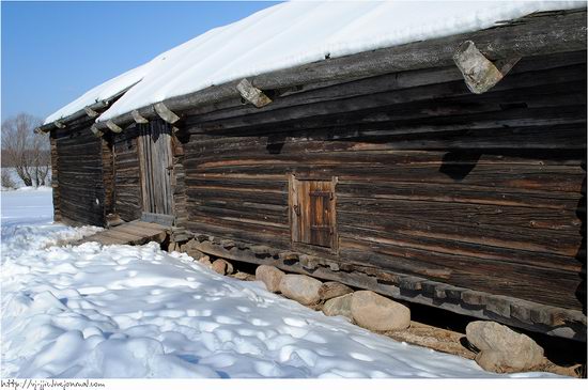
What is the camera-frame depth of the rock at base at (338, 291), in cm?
566.4
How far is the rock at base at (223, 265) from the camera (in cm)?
753.1
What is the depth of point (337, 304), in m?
5.441
